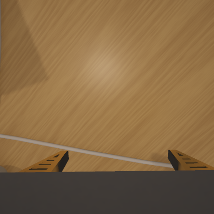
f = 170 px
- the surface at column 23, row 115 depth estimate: 0.16m
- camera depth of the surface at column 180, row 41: 0.13m
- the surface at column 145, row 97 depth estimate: 0.14m
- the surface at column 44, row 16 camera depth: 0.14m
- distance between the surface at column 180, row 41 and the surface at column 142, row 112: 0.07m
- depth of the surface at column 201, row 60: 0.13m
